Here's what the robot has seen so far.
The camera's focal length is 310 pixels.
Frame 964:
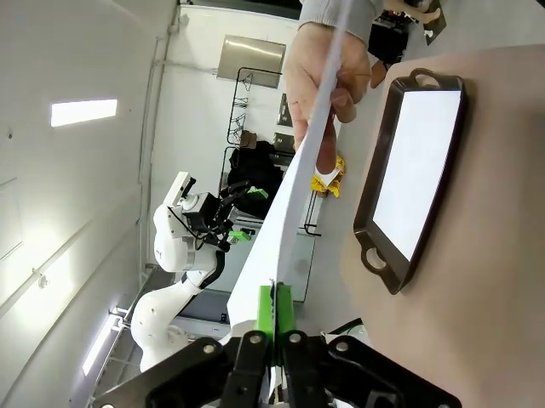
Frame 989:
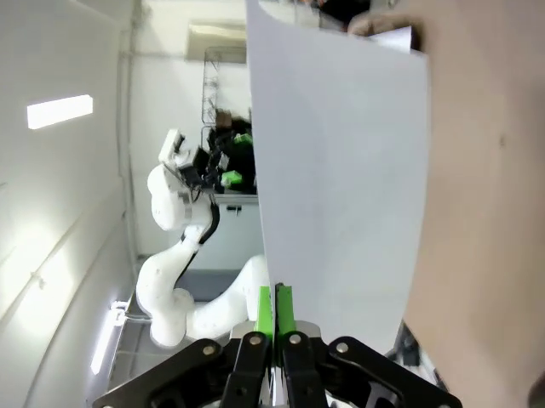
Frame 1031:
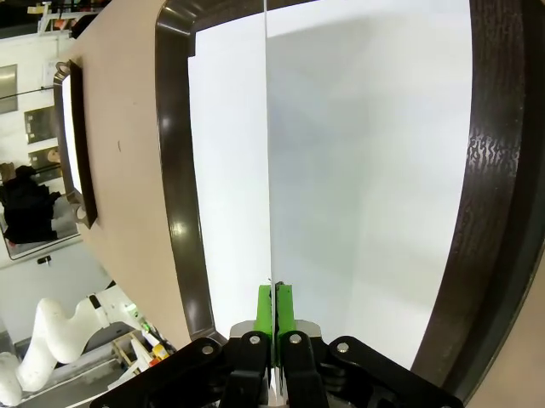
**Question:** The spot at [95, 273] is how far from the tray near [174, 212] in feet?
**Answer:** 15.7 ft

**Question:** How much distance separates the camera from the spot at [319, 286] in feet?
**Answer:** 0.7 ft

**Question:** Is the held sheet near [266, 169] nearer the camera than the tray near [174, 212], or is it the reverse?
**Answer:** the held sheet

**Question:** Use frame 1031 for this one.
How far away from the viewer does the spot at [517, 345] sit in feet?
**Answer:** 0.4 ft

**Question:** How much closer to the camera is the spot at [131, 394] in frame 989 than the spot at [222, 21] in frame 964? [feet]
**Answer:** 11.1 ft

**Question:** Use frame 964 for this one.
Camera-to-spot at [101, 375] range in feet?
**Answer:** 8.7 ft

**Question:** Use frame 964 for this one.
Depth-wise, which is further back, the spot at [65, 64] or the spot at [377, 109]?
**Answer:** the spot at [377, 109]

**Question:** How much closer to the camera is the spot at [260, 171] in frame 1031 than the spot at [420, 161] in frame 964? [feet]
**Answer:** 1.0 ft

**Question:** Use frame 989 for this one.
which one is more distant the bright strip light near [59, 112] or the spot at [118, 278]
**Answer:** the spot at [118, 278]

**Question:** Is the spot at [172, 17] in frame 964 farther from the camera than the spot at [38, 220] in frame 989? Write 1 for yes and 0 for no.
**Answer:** 1

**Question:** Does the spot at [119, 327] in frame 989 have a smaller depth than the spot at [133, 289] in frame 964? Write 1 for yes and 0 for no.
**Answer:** 1

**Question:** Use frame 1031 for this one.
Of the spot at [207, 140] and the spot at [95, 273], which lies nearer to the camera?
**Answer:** the spot at [207, 140]

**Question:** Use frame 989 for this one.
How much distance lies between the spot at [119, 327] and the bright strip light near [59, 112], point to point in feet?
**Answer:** 8.7 ft

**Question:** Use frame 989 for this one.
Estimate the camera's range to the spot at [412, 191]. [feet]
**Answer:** 0.5 ft

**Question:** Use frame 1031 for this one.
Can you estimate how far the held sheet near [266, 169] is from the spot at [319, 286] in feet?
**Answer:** 0.3 ft

